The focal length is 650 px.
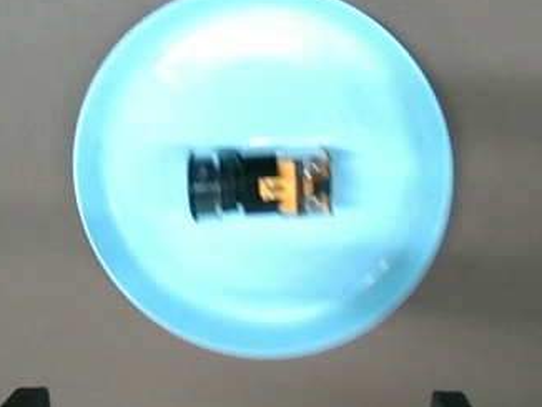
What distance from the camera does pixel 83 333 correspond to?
0.364 m

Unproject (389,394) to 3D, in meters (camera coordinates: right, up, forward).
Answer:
(0.065, -0.104, 0.353)

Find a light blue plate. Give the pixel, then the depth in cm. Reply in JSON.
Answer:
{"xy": [162, 77], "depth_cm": 31.8}

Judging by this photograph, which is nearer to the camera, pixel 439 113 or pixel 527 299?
pixel 439 113

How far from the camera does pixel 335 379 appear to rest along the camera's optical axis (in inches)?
13.96

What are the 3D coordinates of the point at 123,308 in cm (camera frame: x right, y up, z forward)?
(-8.1, -5.7, 35.8)

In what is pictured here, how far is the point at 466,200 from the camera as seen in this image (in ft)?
1.067

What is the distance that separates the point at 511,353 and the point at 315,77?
17.8 centimetres

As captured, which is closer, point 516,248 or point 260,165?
point 260,165

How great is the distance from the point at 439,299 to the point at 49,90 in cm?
23.1

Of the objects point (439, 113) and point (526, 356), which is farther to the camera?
point (526, 356)

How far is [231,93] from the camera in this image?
1.043 feet

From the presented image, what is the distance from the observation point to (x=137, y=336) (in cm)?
36.1

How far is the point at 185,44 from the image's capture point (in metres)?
0.313

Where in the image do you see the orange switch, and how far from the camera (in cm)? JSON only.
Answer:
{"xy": [261, 185], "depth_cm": 29.7}

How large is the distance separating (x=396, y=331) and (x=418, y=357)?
1.9 cm

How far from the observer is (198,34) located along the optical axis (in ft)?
1.019

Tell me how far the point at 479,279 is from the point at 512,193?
0.048m

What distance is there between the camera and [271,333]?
0.341 m
